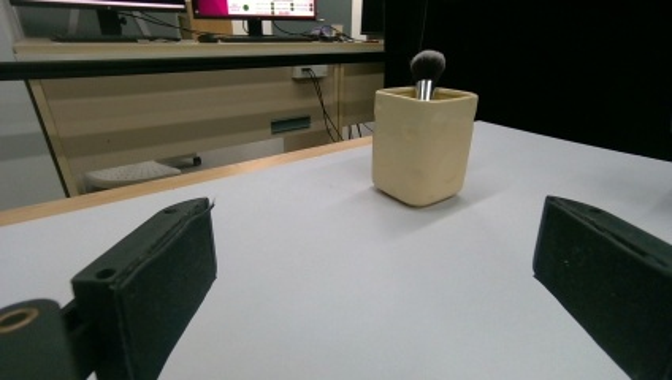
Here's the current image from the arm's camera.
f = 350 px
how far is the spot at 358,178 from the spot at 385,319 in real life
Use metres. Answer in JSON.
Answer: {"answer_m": 0.230}
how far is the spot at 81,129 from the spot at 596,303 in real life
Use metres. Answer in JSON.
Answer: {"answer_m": 1.480}
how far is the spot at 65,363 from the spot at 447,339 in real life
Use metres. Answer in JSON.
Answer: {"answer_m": 0.197}
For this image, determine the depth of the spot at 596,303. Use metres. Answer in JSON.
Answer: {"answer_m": 0.073}
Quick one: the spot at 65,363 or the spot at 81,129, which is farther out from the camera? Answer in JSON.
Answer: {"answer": "spot at 81,129"}
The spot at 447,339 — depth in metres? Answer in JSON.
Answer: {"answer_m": 0.201}
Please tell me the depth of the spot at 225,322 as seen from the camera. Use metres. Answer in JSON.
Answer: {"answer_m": 0.211}
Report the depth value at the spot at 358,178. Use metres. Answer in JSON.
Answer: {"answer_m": 0.425}
